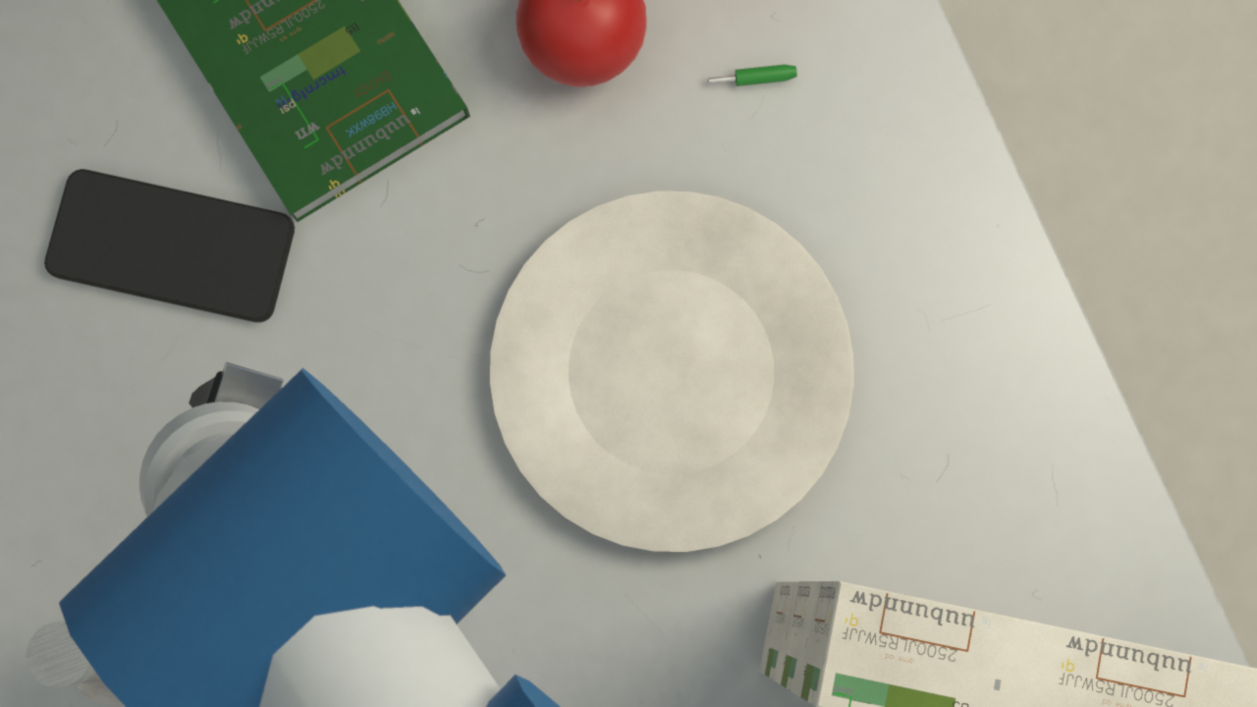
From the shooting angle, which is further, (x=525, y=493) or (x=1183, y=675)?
(x=525, y=493)

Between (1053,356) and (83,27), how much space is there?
0.645 meters

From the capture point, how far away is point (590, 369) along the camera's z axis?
100.1 cm

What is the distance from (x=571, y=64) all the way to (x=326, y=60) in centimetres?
15.8

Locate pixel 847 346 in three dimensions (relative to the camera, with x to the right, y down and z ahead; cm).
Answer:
(13.4, -0.4, 99.1)

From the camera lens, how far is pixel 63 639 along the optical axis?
753 millimetres

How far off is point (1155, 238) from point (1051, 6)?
267 mm

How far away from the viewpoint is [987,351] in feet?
3.307

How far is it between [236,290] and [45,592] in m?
0.215

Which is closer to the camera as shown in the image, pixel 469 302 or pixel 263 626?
pixel 263 626

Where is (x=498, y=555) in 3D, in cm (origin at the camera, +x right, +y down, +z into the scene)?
(-7.9, 12.3, 98.9)

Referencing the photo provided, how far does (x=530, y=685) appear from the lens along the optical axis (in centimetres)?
48.2

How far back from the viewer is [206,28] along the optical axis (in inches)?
39.86

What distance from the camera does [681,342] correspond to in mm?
1004

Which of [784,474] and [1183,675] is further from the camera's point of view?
[784,474]

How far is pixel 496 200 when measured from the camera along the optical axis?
1020 mm

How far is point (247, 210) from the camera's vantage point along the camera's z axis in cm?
101.0

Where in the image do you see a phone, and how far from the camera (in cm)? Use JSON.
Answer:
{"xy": [170, 245], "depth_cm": 100.6}

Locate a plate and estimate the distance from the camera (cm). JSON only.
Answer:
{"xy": [672, 371], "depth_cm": 100.1}
